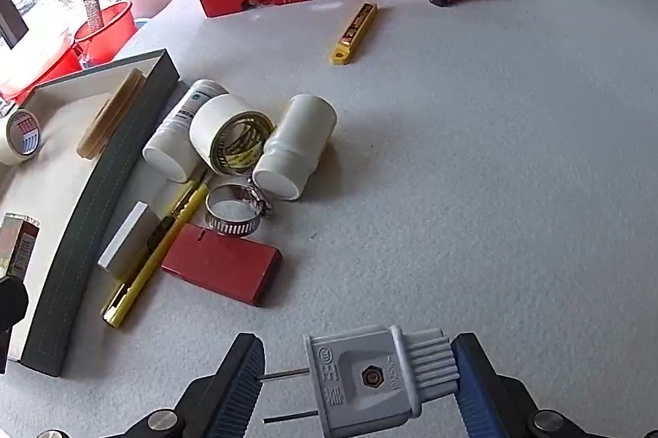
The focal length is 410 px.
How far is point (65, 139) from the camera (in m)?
0.314
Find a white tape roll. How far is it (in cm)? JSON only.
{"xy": [17, 133], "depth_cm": 30.1}
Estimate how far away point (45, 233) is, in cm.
25.5
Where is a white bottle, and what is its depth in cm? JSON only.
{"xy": [292, 154], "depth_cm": 22.6}
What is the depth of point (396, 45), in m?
0.324
